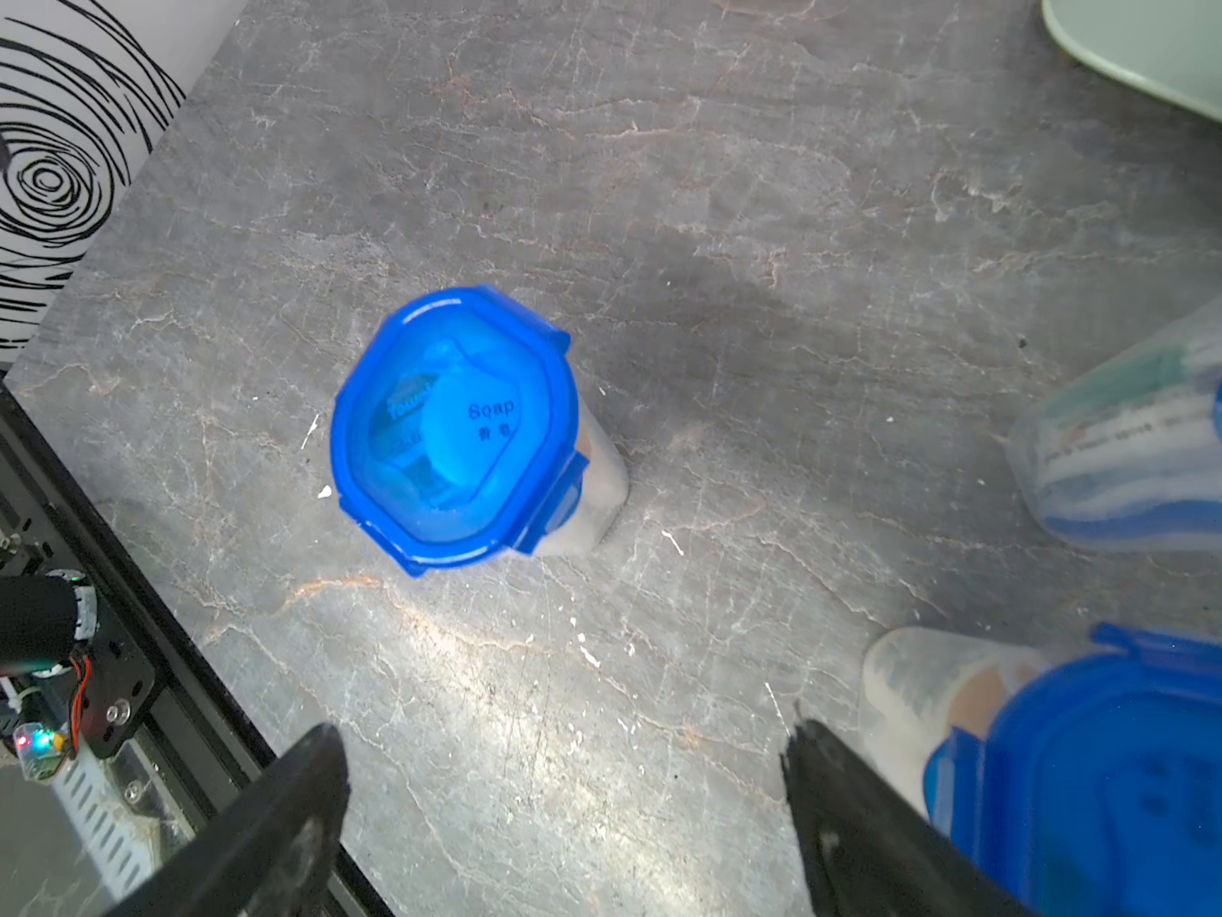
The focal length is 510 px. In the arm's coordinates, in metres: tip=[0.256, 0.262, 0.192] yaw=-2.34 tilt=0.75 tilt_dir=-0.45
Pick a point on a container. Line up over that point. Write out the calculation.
Container: pixel (1165, 453)
Where the gripper would land: (671, 648)
Error right in the picture ≈ 0.162 m
Error up in the picture ≈ 0.067 m
Picture right, in the arm's axes = (cos(yaw), sin(yaw)) = (cos(-2.34), sin(-2.34)) = (-0.696, -0.718)
Picture up, in the arm's axes = (-sin(yaw), cos(yaw)) = (0.718, -0.696)
Move = error right × picture right + error up × picture up = 0.162 × (-0.696, -0.718) + 0.067 × (0.718, -0.696) = (-0.065, -0.163) m
New position = tip + move = (0.256, 0.262) + (-0.065, -0.163) = (0.191, 0.099) m
Distance to move = √((-0.065)² + (-0.163)²) = 0.175 m
Lined up to begin with (within 0.02 m)? 0.175 ≥ 0.02, so no
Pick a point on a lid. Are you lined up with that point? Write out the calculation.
Lid: pixel (457, 463)
Where the gripper would land: (671, 648)
Error right in the picture ≈ -0.048 m
Error up in the picture ≈ 0.062 m
Picture right, in the arm's axes = (cos(yaw), sin(yaw)) = (cos(-2.34), sin(-2.34)) = (-0.696, -0.718)
Picture up, in the arm's axes = (-sin(yaw), cos(yaw)) = (0.718, -0.696)
Move = error right × picture right + error up × picture up = -0.048 × (-0.696, -0.718) + 0.062 × (0.718, -0.696) = (0.078, -0.009) m
New position = tip + move = (0.256, 0.262) + (0.078, -0.009) = (0.334, 0.253) m
Distance to move = √(0.078² + (-0.009)²) = 0.079 m
Lined up (within 0.02 m)? 0.079 ≥ 0.02, so no
